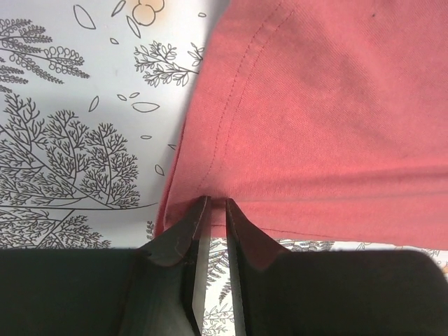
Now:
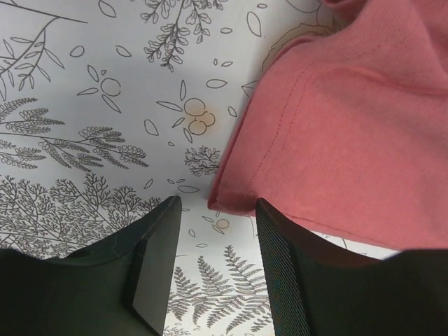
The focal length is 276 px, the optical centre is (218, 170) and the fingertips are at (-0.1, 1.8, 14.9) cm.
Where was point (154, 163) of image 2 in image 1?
[96, 72]
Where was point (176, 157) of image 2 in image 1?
[123, 61]
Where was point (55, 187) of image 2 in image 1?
out of view
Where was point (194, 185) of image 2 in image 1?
[152, 99]
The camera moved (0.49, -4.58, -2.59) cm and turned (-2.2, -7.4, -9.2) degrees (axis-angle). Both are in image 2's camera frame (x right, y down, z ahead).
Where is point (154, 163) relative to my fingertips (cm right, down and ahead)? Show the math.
Match in image 1: (96, 72)
Lens distortion: small
Without the rotation = (96, 72) rotated by (2.2, 7.4, 9.2) degrees = (152, 49)
Disparity in y = 49 − 163 = -114 px
Pixels from centre = 49 − 170 = -121 px
Depth = (focal length × move down − pixels from centre × move ahead) ÷ disparity = (276 × (-4.58) − (-121) × (-2.59)) ÷ (-114) = (-1264.08 − 313.39) ÷ (-114) = -1577.47 ÷ (-114) = 13.8 cm
Right of the camera = (x − centre x) × depth ÷ focal length = (154 − 218) × 13.8 ÷ 276 = -3.2 cm
Down from the camera = (y − centre y) × depth ÷ focal length = (163 − 170) × 13.8 ÷ 276 = -0.4 cm
Offset = (right, down, depth) − fingertips = (-3.2, -0.4, 13.8) − (-0.1, 1.8, 14.9) = (-3.1, -2.2, -1.1) cm
If I closed now, would that point be between the fingertips? no
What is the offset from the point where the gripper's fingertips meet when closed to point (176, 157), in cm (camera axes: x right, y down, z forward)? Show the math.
Match in image 1: (123, 61)
Lens distortion: small
Without the rotation = (123, 61) rotated by (2.2, 7.4, 9.2) degrees = (179, 41)
Disparity in y = 41 − 157 = -116 px
Pixels from centre = 41 − 170 = -129 px
Depth = (focal length × move down − pixels from centre × move ahead) ÷ disparity = (276 × (-4.58) − (-129) × (-2.59)) ÷ (-116) = (-1264.08 − 334.11) ÷ (-116) = -1598.19 ÷ (-116) = 13.8 cm
Right of the camera = (x − centre x) × depth ÷ focal length = (176 − 218) × 13.8 ÷ 276 = -2.1 cm
Down from the camera = (y − centre y) × depth ÷ focal length = (157 − 170) × 13.8 ÷ 276 = -0.7 cm
Offset = (right, down, depth) − fingertips = (-2.1, -0.7, 13.8) − (-0.1, 1.8, 14.9) = (-2.0, -2.5, -1.1) cm
If I closed now, would that point be between the fingertips? no
